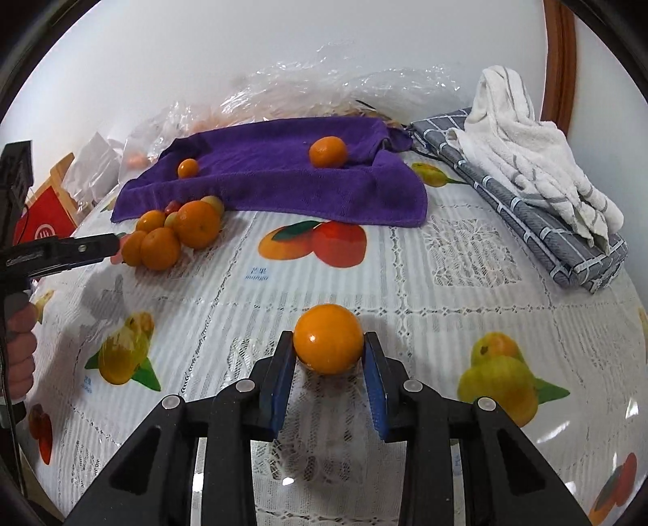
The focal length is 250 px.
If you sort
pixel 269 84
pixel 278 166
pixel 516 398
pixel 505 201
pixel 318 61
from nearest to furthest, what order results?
pixel 516 398 < pixel 505 201 < pixel 278 166 < pixel 318 61 < pixel 269 84

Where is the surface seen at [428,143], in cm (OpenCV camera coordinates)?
(13.8, -18.2, 29.0)

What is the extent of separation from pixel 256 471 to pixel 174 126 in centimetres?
54.3

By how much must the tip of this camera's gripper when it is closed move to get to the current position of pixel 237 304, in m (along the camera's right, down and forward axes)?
(-0.061, -0.017, 0.026)

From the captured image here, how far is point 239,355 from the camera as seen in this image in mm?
131

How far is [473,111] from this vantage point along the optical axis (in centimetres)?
27.8

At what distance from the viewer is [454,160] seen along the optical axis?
241mm

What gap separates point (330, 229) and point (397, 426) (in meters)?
0.159

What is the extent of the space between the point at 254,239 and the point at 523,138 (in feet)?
0.948

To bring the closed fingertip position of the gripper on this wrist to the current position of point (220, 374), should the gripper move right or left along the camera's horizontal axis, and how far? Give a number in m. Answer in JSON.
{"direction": "left", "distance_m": 0.061}

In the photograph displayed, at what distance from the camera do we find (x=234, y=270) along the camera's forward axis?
0.176m

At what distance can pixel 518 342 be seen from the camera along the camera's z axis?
11.9 cm

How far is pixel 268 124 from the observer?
0.343m

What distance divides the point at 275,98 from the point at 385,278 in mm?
383

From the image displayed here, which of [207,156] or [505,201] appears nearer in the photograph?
[505,201]

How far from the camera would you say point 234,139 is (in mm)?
358

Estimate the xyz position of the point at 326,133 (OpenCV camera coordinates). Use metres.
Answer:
(-0.004, -0.215, 0.335)

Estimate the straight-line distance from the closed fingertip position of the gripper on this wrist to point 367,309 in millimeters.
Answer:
33

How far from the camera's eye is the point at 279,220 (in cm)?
21.1

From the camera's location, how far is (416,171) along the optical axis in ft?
0.862

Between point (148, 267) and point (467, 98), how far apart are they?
48.4cm

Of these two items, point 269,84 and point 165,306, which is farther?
point 269,84

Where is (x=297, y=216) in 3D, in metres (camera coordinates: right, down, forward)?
(-0.027, -0.052, 0.213)

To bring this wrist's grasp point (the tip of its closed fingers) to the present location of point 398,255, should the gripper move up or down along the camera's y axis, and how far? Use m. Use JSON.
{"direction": "up", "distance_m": 0.051}

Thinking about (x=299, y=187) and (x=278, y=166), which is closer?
(x=299, y=187)

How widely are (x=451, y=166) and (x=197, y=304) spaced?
0.313 metres

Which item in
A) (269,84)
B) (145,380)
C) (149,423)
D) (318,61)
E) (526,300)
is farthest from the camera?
(269,84)
